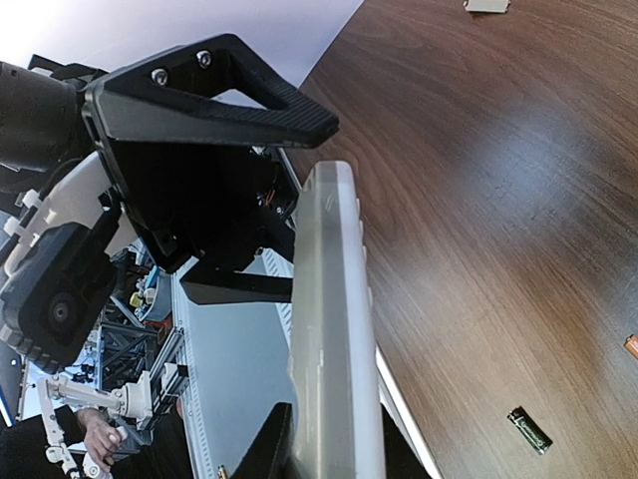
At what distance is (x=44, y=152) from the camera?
13.3cm

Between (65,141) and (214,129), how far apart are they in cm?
12.2

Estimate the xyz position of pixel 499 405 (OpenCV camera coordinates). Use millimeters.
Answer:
(137, 131, 217)

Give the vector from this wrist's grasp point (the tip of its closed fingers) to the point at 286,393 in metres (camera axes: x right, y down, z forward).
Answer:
(-0.051, 0.151, 0.319)

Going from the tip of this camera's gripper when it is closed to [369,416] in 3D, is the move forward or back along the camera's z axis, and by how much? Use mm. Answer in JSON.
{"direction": "back", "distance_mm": 31}

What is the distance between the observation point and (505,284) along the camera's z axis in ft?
0.800

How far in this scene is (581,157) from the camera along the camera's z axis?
21.2 centimetres

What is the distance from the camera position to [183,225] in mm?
153

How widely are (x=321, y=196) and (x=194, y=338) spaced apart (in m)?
0.710

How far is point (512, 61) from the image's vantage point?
0.278 metres

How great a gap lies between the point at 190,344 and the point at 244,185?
26.05 inches

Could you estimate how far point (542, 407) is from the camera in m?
0.190

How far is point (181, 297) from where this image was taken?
0.843 metres

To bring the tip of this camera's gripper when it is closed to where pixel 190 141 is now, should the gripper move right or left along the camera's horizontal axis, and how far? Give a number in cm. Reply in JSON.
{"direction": "left", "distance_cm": 4.2}

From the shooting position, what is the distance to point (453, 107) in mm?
329

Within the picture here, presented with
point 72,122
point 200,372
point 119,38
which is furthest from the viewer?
point 200,372

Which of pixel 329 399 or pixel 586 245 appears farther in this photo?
pixel 586 245

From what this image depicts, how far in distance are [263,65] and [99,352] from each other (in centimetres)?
367.3

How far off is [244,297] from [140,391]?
3.057ft

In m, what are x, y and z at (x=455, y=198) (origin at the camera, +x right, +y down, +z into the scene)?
(0.124, -0.037, 0.303)

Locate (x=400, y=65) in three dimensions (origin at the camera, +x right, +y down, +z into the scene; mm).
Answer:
(104, -234, 413)

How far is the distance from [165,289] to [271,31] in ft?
5.289

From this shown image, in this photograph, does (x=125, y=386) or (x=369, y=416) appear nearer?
(x=369, y=416)

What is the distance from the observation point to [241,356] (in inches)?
20.61

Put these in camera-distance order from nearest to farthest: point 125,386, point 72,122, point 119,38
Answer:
point 72,122 → point 119,38 → point 125,386

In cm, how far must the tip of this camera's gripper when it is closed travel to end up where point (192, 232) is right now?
11.0

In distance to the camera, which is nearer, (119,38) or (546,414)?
(546,414)
